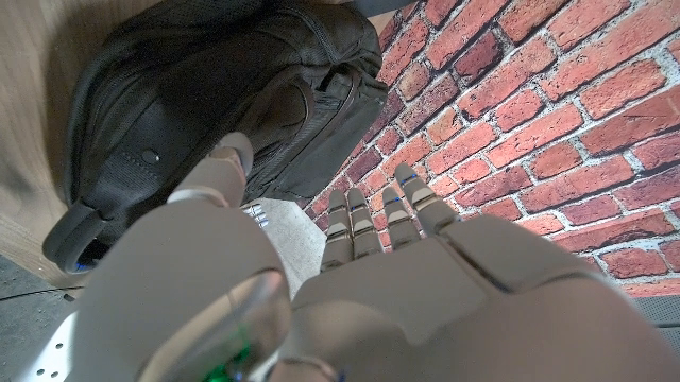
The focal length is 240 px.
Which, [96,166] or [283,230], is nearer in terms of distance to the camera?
[96,166]

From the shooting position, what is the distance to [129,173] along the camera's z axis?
7.56 inches

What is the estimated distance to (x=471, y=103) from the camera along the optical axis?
562 millimetres

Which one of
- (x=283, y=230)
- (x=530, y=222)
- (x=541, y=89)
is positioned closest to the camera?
(x=541, y=89)

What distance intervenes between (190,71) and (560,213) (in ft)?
2.504

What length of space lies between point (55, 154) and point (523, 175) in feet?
2.668

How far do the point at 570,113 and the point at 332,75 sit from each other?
0.503 metres

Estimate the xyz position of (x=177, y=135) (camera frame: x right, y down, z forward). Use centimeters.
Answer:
(-12.8, -4.6, 19.2)

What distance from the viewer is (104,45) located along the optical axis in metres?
0.173

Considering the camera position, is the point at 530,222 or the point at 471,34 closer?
the point at 471,34

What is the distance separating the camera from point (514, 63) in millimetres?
485

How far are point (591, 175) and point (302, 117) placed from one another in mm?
633

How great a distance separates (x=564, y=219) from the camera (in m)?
0.564

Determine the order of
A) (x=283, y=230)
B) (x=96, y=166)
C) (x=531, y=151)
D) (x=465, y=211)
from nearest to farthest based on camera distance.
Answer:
(x=96, y=166)
(x=531, y=151)
(x=465, y=211)
(x=283, y=230)

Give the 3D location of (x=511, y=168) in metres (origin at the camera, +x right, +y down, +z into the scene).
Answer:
(0.436, -0.064, 0.584)

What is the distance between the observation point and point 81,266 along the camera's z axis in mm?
227

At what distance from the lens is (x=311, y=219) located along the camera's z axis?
3.989ft

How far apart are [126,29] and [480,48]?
23.76 inches

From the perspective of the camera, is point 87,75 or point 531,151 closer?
point 87,75

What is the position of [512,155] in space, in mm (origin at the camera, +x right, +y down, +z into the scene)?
(428, -91, 569)

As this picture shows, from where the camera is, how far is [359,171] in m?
0.876

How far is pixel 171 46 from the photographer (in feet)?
0.650

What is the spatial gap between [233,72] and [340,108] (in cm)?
19.2
